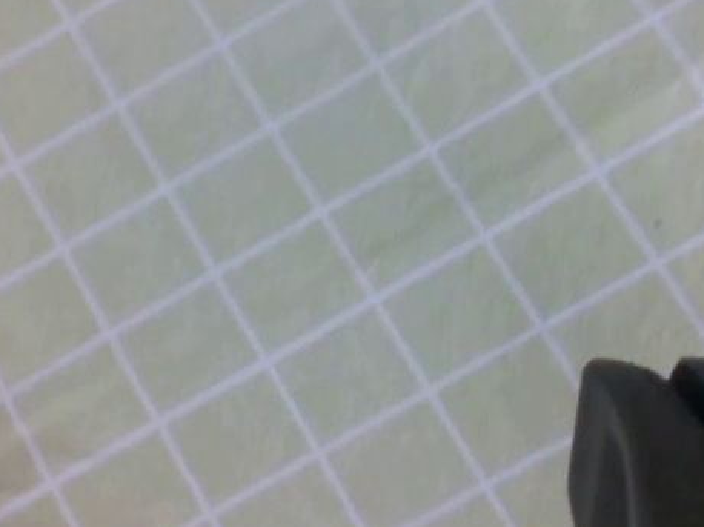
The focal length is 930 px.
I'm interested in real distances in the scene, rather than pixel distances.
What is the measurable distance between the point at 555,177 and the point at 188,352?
6.08 inches

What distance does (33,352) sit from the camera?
1.195 ft

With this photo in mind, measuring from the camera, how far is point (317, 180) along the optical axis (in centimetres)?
36.0

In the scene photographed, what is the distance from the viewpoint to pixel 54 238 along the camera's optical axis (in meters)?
0.37

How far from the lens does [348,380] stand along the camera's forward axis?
353 mm

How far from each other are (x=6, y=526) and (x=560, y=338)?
0.22 meters

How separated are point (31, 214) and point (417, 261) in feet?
0.51

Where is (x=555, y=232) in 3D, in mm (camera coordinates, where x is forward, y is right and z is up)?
(351, 75, 11)

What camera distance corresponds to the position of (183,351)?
1.178 feet

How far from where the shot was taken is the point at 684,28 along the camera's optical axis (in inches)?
13.86

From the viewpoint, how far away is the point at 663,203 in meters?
0.35

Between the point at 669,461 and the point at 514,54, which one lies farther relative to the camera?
the point at 514,54

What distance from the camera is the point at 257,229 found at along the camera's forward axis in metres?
0.36

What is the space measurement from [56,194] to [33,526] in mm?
130

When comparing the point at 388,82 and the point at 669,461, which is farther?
the point at 388,82

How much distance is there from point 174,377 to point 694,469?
0.29 meters

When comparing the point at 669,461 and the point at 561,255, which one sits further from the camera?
the point at 561,255

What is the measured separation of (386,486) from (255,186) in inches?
4.89

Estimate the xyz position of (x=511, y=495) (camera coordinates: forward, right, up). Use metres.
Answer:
(0.345, 0.057, -0.084)

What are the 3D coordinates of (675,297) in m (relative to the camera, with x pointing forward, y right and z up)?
(0.346, 0.116, -0.012)

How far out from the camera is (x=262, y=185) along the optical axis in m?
0.36
